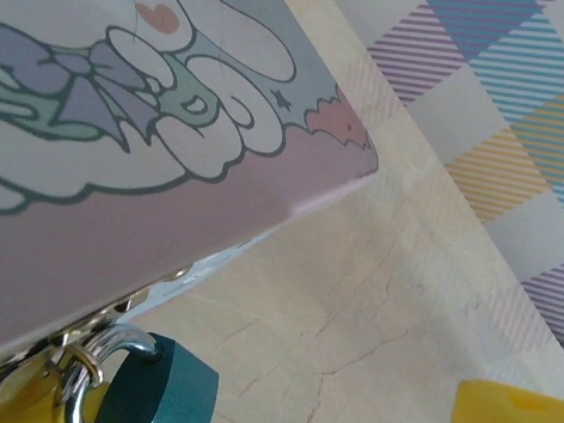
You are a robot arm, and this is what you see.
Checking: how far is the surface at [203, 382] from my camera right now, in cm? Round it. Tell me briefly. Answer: Measured from the camera, the surface at [203, 382] is 9 cm away.
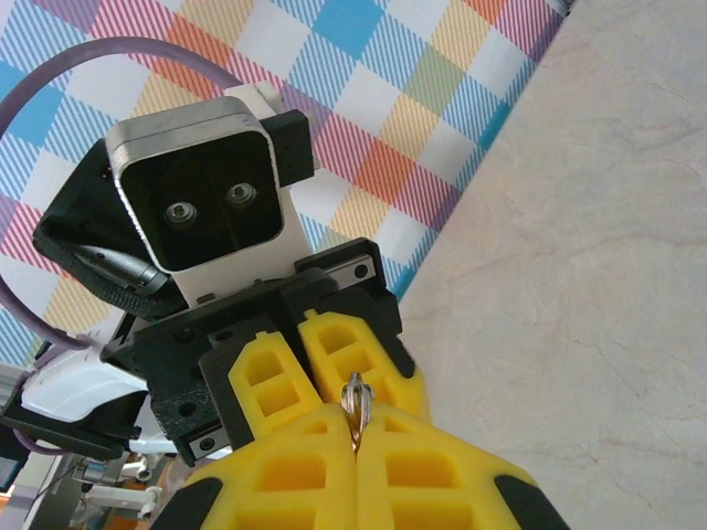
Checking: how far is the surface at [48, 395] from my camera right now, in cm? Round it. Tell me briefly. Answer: Measured from the camera, the surface at [48, 395] is 37 cm away.
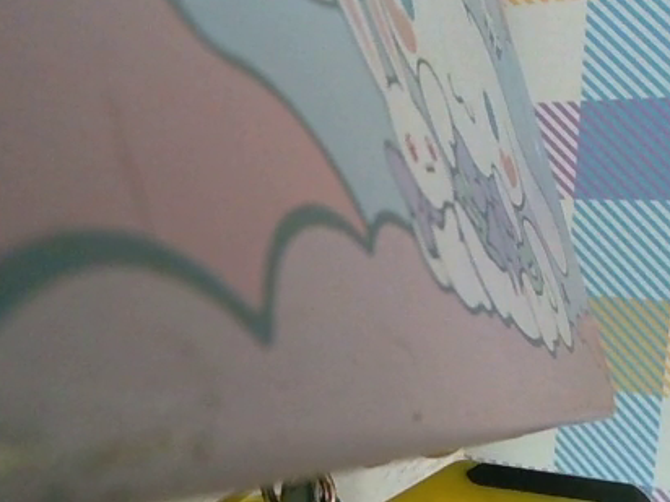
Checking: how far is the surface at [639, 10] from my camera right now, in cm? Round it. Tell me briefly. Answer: Measured from the camera, the surface at [639, 10] is 57 cm away.
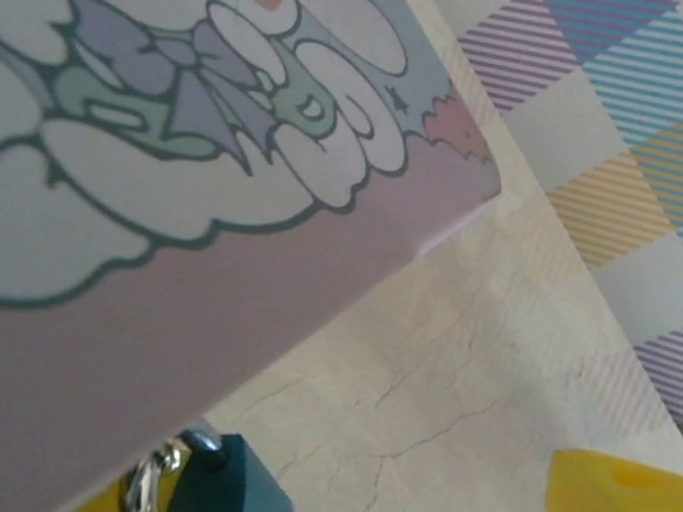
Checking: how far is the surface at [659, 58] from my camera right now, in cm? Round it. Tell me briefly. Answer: Measured from the camera, the surface at [659, 58] is 51 cm away.
